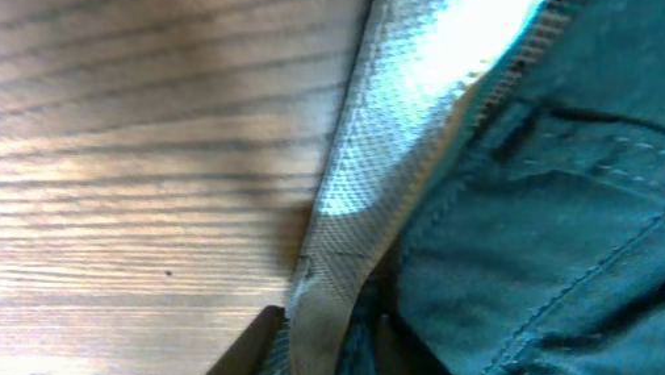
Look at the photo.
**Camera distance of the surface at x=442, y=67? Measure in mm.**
68 mm

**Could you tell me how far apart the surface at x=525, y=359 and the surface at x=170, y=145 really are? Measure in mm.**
121 mm

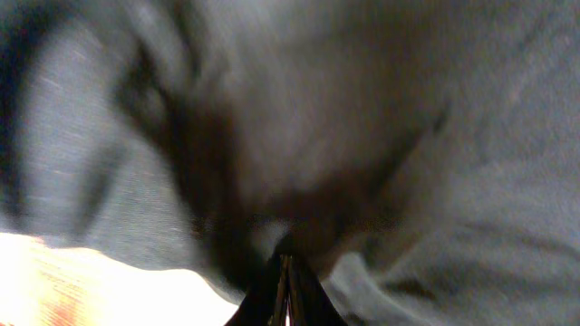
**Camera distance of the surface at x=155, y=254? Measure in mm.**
182 mm

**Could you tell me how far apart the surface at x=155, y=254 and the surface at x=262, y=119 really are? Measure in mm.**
117 mm

